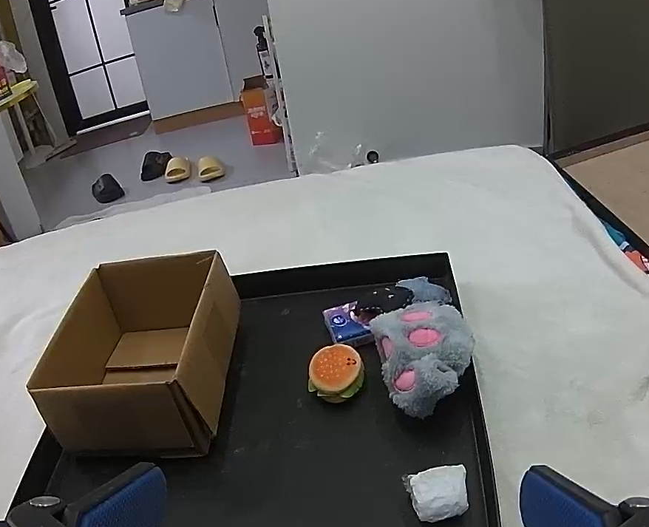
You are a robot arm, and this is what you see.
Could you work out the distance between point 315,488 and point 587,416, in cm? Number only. 24.3
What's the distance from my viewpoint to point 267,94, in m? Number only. 2.390
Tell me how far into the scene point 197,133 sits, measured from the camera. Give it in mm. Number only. 2834
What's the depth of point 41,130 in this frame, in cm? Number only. 319.5
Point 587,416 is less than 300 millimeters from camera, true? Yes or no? no
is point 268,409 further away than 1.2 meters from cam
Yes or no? no
